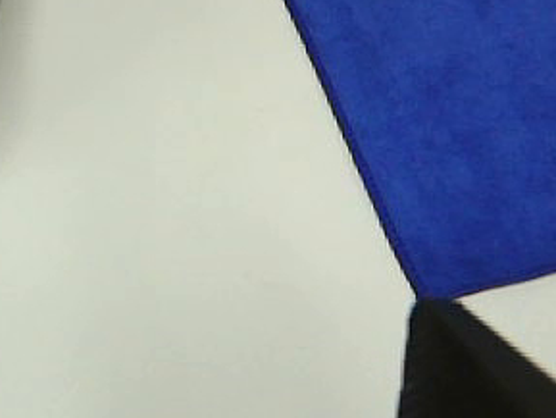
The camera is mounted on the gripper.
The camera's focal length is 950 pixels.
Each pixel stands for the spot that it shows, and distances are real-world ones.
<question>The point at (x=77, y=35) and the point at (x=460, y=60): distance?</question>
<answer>20.5 centimetres</answer>
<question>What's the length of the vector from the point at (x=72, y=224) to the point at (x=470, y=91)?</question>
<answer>20.9 centimetres</answer>
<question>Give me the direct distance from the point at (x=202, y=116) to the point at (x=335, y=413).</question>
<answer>16.5 centimetres</answer>
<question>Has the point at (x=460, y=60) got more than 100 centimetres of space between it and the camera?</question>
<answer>No</answer>
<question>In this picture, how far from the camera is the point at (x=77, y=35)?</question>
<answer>50.9 centimetres</answer>
